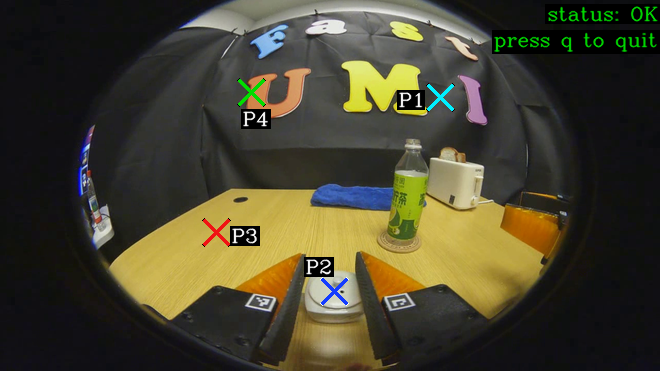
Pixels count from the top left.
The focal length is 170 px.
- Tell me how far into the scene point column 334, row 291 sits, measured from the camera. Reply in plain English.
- Point column 334, row 291 sits about 0.103 metres away.
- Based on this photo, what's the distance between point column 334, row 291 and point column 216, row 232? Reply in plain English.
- Roughly 0.326 metres in a straight line.
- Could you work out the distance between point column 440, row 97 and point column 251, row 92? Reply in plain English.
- They're about 0.851 metres apart.
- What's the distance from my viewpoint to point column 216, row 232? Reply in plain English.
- About 0.297 metres.
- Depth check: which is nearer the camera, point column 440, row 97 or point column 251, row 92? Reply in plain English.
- Point column 440, row 97 is nearer.
